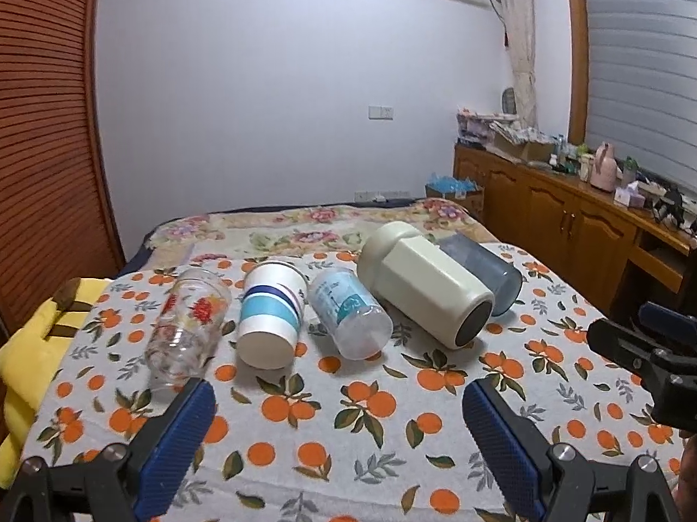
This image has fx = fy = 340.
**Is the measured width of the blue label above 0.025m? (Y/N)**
Y

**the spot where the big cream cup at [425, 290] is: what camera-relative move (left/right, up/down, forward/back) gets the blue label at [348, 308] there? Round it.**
Right by 0.07m / up by 0.02m / forward by 0.02m

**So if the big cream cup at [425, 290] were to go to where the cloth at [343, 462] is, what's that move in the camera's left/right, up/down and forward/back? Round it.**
Left by 0.08m / down by 0.12m / back by 0.09m

